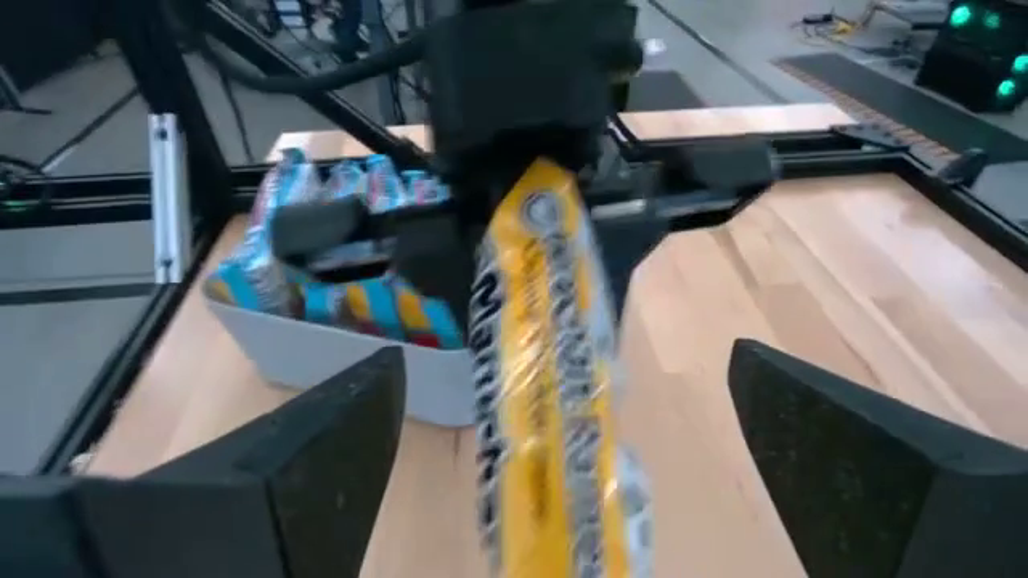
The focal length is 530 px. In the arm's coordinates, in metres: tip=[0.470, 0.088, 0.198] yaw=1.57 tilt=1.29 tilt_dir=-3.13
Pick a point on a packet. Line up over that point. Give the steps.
Packet: pixel (538, 400)
Spot straight below the gripper: (565, 430)
Offset right in the picture ≈ -0.006 m
Offset up in the picture ≈ 0.006 m
Picture right, in the arm's axes = (cos(yaw), sin(yaw)) = (cos(1.57), sin(1.57)) = (0.001, 1.000)
Picture up, in the arm's axes = (-sin(yaw), cos(yaw)) = (-1.000, 0.001)
Move = offset right * picture right + offset up * picture up = -0.006 * (0.001, 1.000) + 0.006 * (-1.000, 0.001) = (-0.006, -0.006) m
Goal = tip + move = (0.470, 0.088) + (-0.006, -0.006) = (0.464, 0.082) m
Distance to move = sqrt((-0.006)^2 + (-0.006)^2) = 0.008 m
Lined up already (within 0.02 m)? 0.008 < 0.02, so yes
